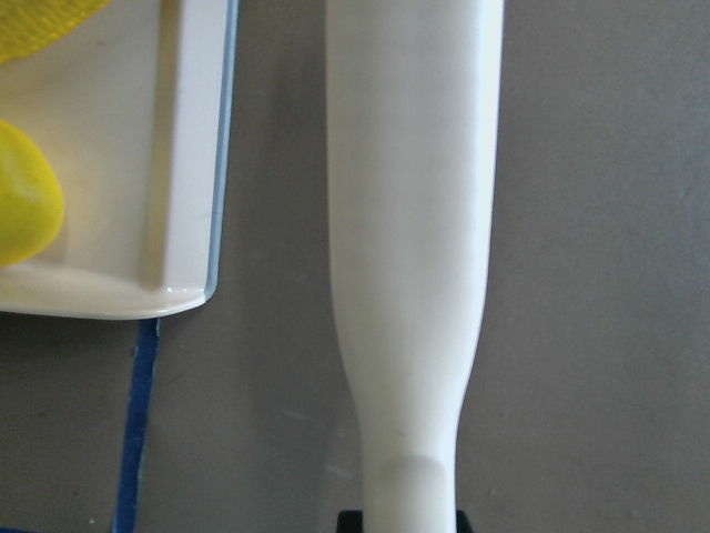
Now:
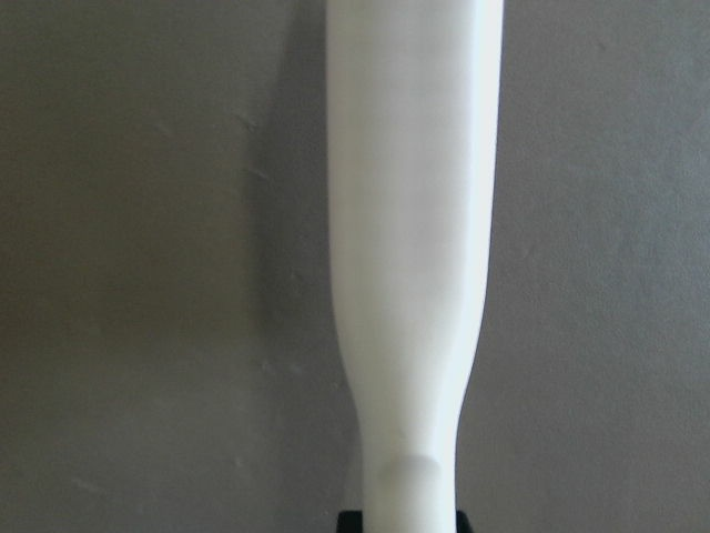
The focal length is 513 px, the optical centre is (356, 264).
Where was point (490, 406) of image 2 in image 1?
[650, 333]
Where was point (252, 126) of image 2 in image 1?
hidden
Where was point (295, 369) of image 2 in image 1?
hidden
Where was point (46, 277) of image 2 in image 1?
[260, 233]
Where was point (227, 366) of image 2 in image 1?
hidden
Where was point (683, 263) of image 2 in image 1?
out of view
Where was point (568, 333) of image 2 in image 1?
out of view
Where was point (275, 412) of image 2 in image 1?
hidden
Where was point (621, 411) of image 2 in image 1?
out of view
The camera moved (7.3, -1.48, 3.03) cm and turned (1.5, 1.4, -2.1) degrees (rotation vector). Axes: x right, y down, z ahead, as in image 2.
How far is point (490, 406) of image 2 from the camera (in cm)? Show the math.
In image 1: (650, 333)
Lens distortion: small
Corrected for the turn = (650, 333) rotated by (-1.5, -1.4, 2.1) degrees = (632, 356)
Parallax in x = 632 - 490 = 142 px
Pixels from centre = 632 - 356 = 276 px
Depth = (focal length * move right - pixels from centre * move ahead) / parallax = (513 * 7.3 - 276 * 3.03) / 142 = (3744.9 - 836.28) / 142 = 2908.62 / 142 = 20.5 cm
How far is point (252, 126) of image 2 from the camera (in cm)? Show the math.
In image 1: hidden, so can't triangulate
Estimated depth ~ 19.6 cm
